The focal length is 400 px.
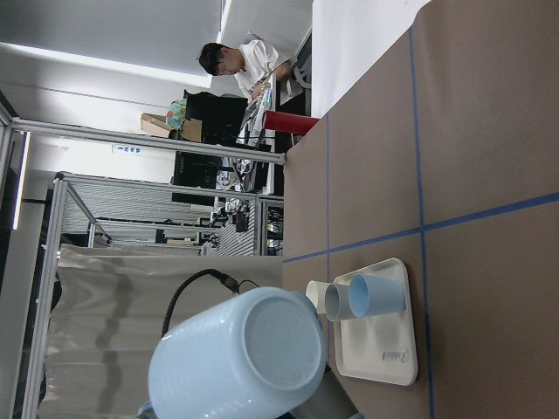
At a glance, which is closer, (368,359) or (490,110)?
(490,110)

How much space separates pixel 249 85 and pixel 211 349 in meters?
2.614

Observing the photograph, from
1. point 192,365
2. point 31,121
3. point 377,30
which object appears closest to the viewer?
point 192,365

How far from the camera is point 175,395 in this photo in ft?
0.891

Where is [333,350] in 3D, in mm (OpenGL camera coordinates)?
(129, -349, -990)

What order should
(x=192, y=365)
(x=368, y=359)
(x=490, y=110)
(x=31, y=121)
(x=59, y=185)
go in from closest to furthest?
1. (x=192, y=365)
2. (x=490, y=110)
3. (x=368, y=359)
4. (x=31, y=121)
5. (x=59, y=185)

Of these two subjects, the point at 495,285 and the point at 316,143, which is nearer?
the point at 495,285

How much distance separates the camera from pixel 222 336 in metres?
0.261

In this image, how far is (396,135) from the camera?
800 mm

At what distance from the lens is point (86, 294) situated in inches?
70.16

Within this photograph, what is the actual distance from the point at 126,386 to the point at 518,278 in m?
1.724

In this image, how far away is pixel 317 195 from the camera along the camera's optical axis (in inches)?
46.53

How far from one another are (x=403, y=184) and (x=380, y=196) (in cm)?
8.4

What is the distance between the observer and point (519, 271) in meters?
0.504

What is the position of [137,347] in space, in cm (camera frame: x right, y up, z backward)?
(-63.2, -61.8, -178.4)

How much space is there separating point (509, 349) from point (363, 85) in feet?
2.146

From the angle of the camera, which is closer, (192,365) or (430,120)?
(192,365)

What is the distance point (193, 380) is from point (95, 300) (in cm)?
172.6

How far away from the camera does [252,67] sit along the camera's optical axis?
2590 millimetres

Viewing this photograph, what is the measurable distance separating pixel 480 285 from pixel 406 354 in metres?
0.214

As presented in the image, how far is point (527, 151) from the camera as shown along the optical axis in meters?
0.507

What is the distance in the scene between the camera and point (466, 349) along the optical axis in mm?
577

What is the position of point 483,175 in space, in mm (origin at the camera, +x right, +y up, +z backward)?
(288, 46, -573)
